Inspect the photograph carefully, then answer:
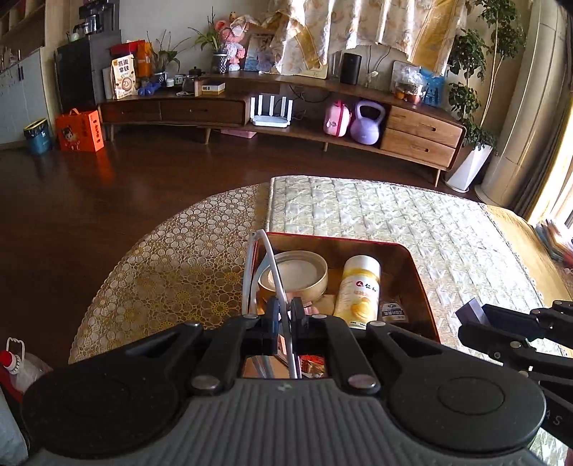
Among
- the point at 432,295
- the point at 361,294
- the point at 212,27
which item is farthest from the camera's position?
the point at 212,27

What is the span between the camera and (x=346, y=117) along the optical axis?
4.633ft

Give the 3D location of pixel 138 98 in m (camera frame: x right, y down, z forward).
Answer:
(-0.969, -0.936, 1.416)

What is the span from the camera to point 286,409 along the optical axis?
0.163 feet

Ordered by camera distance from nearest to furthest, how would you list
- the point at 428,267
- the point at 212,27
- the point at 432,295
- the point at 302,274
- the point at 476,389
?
the point at 476,389, the point at 302,274, the point at 432,295, the point at 428,267, the point at 212,27

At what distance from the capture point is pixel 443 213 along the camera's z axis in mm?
470

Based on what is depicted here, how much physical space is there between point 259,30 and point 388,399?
6.069 ft

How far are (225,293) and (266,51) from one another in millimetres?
1660

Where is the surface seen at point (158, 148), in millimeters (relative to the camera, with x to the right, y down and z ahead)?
(-832, -598, 1573)

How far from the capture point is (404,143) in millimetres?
1408

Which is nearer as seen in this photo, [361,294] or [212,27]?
[361,294]

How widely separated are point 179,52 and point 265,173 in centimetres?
115.6

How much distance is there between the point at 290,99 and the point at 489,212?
1.48m

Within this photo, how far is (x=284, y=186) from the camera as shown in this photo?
45.5 cm

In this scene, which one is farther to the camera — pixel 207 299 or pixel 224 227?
pixel 224 227

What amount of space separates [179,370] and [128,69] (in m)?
2.10

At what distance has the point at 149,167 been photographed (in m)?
1.40

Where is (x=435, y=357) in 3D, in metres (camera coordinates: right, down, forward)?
(0.042, 0.033, 0.061)

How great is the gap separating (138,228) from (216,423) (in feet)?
3.90

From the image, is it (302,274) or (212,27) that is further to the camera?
(212,27)

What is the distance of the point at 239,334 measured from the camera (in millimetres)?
84

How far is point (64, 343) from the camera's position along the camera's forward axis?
2.081 ft

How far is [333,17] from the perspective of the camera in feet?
3.79
